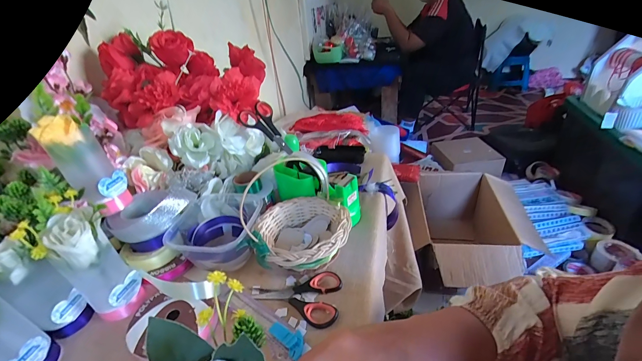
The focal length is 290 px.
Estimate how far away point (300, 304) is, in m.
0.358
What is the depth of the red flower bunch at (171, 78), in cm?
51.2
